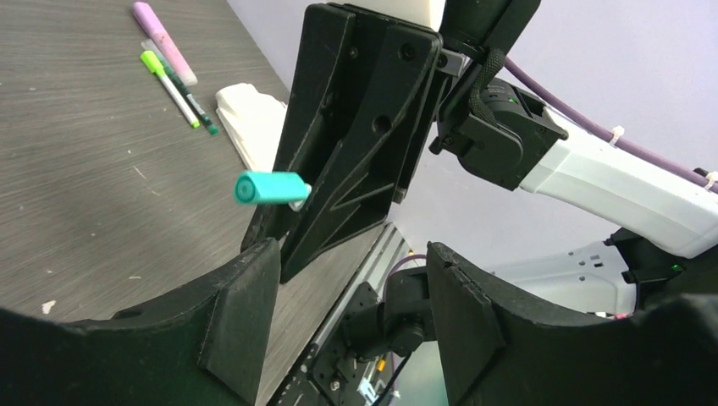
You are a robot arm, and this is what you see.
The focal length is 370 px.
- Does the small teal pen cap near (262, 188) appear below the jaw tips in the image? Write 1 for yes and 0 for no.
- 0
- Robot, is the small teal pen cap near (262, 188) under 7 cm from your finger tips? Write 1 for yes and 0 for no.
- 1
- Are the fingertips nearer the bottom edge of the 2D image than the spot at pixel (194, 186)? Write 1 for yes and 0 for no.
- 1
